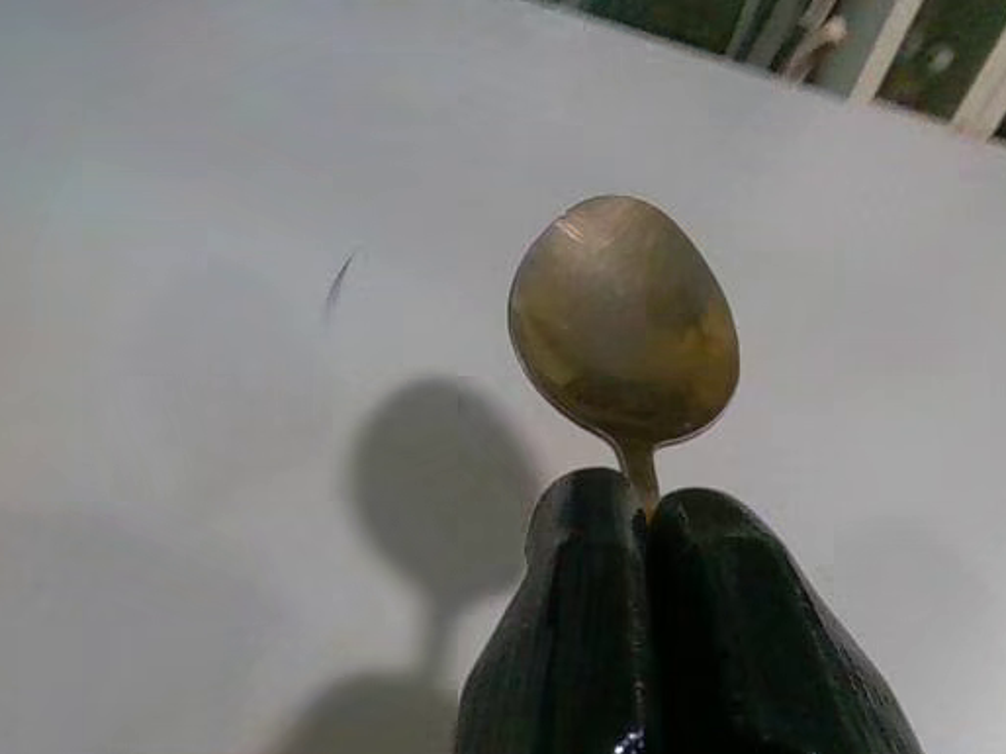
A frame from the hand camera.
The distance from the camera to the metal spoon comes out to 13.1 cm.
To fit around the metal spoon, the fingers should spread 4.3 cm.
